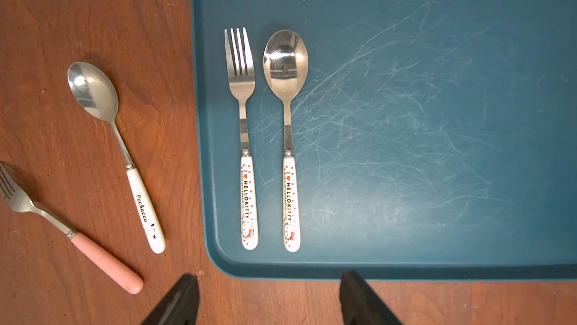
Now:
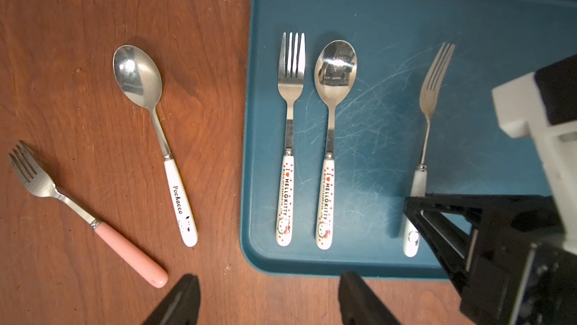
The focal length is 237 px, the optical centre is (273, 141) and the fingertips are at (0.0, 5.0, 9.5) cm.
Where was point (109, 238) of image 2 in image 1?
[84, 247]
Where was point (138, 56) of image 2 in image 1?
[87, 71]
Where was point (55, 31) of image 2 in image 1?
[19, 56]
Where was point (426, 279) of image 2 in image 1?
[415, 280]
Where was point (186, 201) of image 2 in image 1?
[151, 209]
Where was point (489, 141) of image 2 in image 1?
[475, 123]
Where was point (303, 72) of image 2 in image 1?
[252, 68]
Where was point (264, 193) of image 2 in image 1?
[227, 196]
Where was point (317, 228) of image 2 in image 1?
[283, 230]
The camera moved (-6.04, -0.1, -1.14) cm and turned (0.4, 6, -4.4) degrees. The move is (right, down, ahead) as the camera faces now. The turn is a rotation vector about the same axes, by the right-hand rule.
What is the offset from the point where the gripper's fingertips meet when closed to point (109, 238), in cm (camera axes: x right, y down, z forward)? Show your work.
In image 1: (84, 247)
Lens distortion: small
With the camera's turn undone = (84, 247) rotated by (-0.4, -6, 4.4) degrees = (30, 242)
Parallax in x = 30 - 109 = -79 px
Pixels from centre = 30 - 273 = -243 px
Depth = (focal length × move right - pixels from centre × move ahead) / parallax = (237 × (-6.04) - (-243) × (-1.14)) / (-79) = (-1431.48 - 277.02) / (-79) = -1708.5 / (-79) = 21.6 cm
Right of the camera ≈ -15.0 cm
Down from the camera ≈ 8.3 cm
Offset = (right, down, depth) - fingertips = (-15.0, 8.3, 21.6) - (0.0, 5.0, 9.5) = (-15.0, 3.3, 12.1) cm
Would closing now pinch that exact spot? no
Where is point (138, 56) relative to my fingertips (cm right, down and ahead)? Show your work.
In image 1: (87, 71)
Lens distortion: small
With the camera's turn undone = (87, 71) rotated by (-0.4, -6, 4.4) degrees = (50, 50)
Parallax in x = 50 - 138 = -88 px
Pixels from centre = 50 - 273 = -223 px
Depth = (focal length × move right - pixels from centre × move ahead) / parallax = (237 × (-6.04) - (-223) × (-1.14)) / (-88) = (-1431.48 - 254.22) / (-88) = -1685.7 / (-88) = 19.2 cm
Right of the camera ≈ -11.0 cm
Down from the camera ≈ -6.4 cm
Offset = (right, down, depth) - fingertips = (-11.0, -6.4, 19.2) - (0.0, 5.0, 9.5) = (-11.0, -11.4, 9.7) cm
Would closing now pinch that exact spot? no
